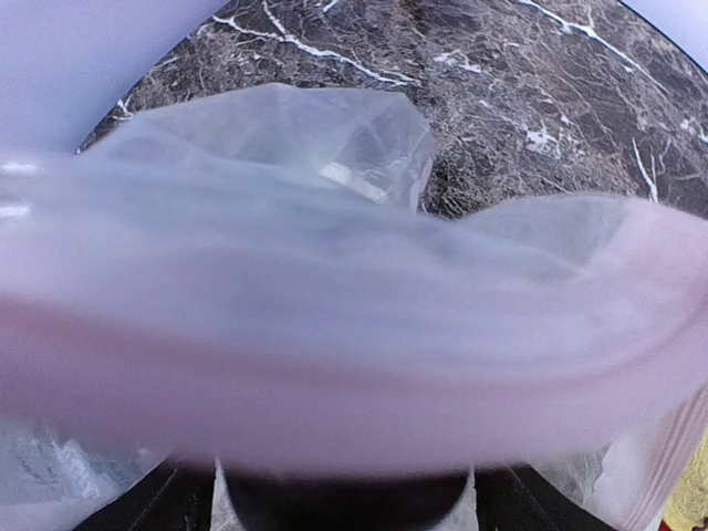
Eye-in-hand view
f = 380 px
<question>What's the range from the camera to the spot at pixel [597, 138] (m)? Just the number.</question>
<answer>0.261</answer>
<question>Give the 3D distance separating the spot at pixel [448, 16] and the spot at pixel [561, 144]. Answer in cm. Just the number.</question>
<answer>17.4</answer>
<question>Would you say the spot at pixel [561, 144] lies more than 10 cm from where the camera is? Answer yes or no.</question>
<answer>yes</answer>
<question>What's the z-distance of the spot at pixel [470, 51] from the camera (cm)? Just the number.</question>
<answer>30.1</answer>
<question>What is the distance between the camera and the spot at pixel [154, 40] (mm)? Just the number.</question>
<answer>400</answer>
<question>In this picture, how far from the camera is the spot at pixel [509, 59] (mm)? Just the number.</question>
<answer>292</answer>
